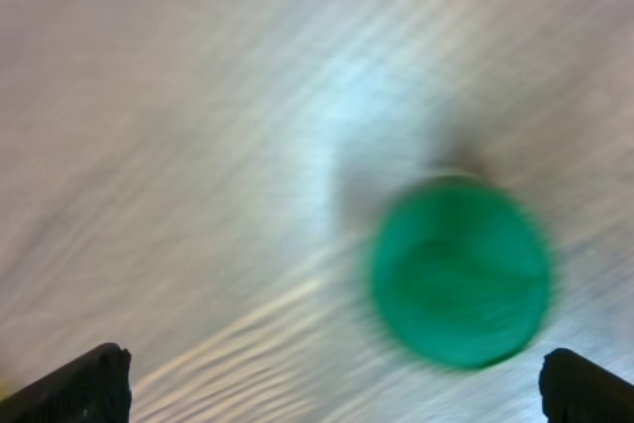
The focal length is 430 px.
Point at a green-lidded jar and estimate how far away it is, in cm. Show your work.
Location: (461, 276)
Edges: (381, 230), (542, 316)
Size in the image = sqrt((542 - 381)^2 + (316 - 230)^2) = 183 px
Actual size: about 6.4 cm
Distance from the camera = focal length * actual size / size in the image = 430 * 6.4 / 183 = 15.0 cm
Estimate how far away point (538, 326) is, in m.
0.150
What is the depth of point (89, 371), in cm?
8.1
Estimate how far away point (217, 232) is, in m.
0.245
